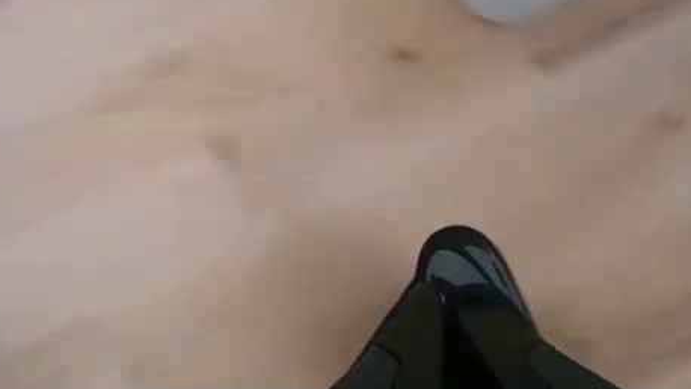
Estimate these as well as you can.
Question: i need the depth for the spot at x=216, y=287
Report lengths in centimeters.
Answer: Its depth is about 23 cm.

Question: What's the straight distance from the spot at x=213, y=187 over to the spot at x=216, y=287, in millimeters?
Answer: Best guess: 45 mm.

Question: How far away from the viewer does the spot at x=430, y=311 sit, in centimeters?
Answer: 8 cm, roughly.

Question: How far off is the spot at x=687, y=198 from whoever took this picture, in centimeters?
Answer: I'd say 25 cm.

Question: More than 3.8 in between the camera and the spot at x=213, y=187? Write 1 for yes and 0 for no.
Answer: 1

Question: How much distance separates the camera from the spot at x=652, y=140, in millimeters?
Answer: Roughly 248 mm.

